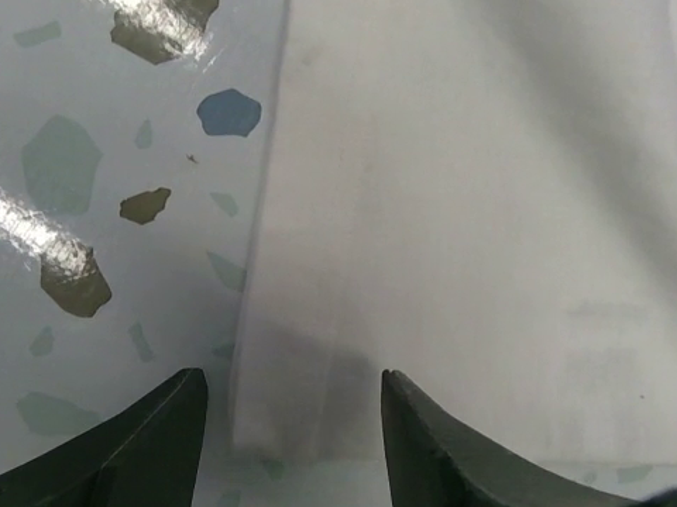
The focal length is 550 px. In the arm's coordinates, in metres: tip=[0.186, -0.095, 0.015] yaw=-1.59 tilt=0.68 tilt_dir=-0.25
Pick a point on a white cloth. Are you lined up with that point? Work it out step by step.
White cloth: pixel (511, 216)
Spot straight below the gripper: (286, 375)
Gap right in the image ≈ 0.066 m
Gap up in the image ≈ 0.044 m
Image right, in the arm's axes = (cos(yaw), sin(yaw)) = (cos(-1.59), sin(-1.59)) = (-0.019, -1.000)
Image up, in the arm's axes = (-sin(yaw), cos(yaw)) = (1.000, -0.019)
Move = gap right × image right + gap up × image up = 0.066 × (-0.019, -1.000) + 0.044 × (1.000, -0.019) = (0.043, -0.067) m
New position = tip + move = (0.186, -0.095) + (0.043, -0.067) = (0.229, -0.162) m
Length of the move = √(0.043² + (-0.067)²) = 0.080 m
Lined up (within 0.02 m)? 0.080 ≥ 0.02, so no
